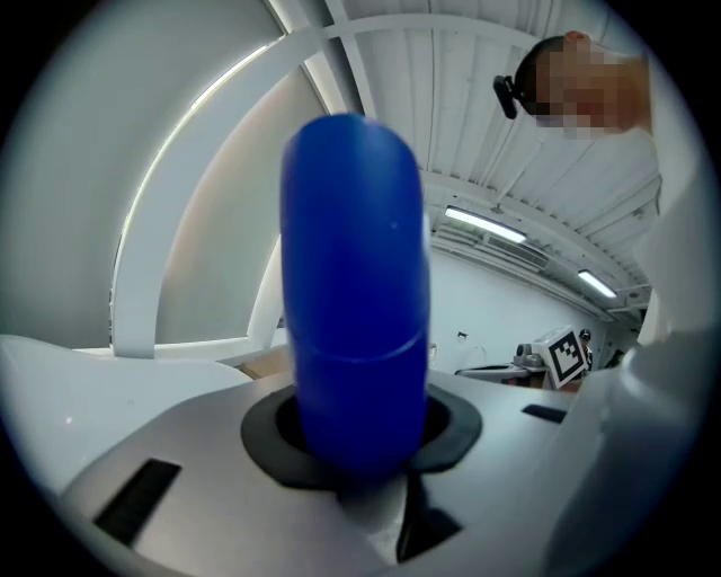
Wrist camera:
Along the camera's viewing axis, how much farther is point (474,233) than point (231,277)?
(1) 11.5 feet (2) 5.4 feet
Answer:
2
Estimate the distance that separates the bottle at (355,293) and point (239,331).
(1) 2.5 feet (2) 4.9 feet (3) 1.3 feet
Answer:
2
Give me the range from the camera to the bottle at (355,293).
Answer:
0.2 feet
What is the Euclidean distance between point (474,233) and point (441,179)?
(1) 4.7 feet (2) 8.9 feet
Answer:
1
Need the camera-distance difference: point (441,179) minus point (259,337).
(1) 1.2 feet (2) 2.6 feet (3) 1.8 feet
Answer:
3
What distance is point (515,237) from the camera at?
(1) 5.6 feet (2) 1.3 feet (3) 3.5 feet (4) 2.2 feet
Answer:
1
